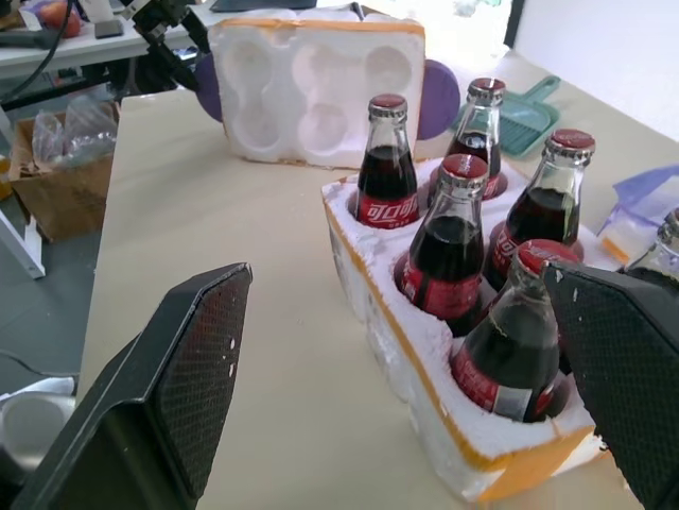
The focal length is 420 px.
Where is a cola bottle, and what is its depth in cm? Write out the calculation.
Pixel: (387, 183)
Endpoints: (386, 94), (386, 227)
Span in pixels = 227 − 94 = 133 px
True span ≈ 9.6 cm
Depth = focal length × true span / span in pixels = 420 × 9.6 / 133 = 30.3 cm
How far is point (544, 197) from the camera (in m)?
0.256
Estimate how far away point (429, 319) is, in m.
0.252
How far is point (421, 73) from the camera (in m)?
0.475
